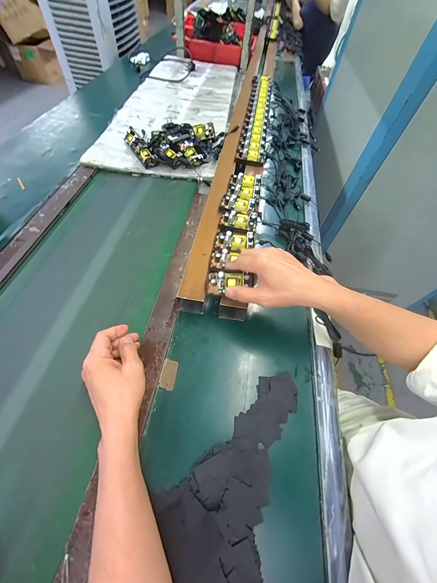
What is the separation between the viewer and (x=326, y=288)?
0.33 metres

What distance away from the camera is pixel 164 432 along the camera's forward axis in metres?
0.34

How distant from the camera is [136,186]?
679 mm

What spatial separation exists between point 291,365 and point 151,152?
68.8 centimetres

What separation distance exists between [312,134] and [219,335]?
93.8 cm

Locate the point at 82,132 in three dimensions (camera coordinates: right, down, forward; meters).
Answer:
(-0.481, -0.563, 0.825)

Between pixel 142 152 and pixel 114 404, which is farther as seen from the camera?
pixel 142 152

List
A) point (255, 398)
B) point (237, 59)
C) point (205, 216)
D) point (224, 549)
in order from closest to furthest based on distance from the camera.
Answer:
point (224, 549)
point (255, 398)
point (205, 216)
point (237, 59)

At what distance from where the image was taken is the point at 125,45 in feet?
5.31

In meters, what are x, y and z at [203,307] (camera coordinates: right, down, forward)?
(-0.028, 0.030, 0.451)

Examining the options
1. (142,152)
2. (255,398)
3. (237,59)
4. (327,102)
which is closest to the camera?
(255,398)

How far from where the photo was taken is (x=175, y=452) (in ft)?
1.08

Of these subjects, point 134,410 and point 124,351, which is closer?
point 134,410

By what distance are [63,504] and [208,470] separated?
21.7 centimetres

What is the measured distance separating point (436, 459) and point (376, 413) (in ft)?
0.80

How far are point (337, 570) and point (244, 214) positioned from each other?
0.56 m

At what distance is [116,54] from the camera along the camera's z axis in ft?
5.19

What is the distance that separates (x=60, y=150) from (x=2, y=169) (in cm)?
17.2

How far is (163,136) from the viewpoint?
2.413ft

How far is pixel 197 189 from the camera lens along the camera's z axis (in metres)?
0.68

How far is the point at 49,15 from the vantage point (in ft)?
4.66

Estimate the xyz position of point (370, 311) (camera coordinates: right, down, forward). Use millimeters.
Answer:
(222, 29, 340)
